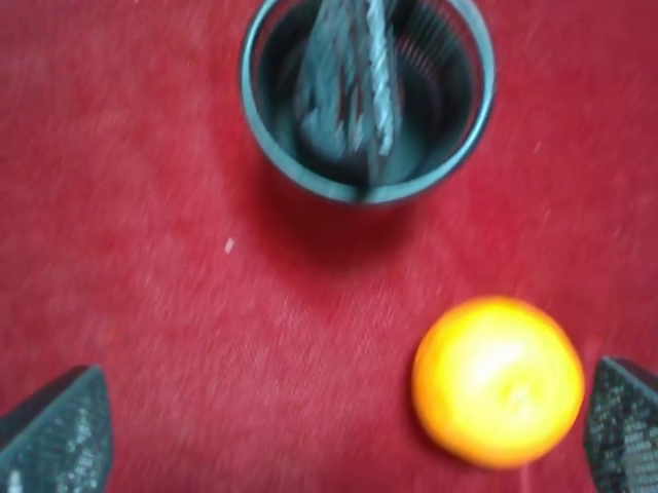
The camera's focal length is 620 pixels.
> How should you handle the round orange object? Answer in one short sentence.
Grip it gently around its middle so it doesn't roll away or get squashed.
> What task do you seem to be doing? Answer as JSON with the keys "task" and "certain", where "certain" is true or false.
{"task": "possibly picking up the round orange object, perhaps to put it in the cup", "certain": false}
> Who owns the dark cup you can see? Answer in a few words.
Can't tell from the photo.
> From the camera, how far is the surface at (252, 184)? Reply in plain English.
0.312 m from the camera.
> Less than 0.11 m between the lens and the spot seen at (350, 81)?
no
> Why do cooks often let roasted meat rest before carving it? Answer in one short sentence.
Resting helps the meat keep more of its juices when it's cut.
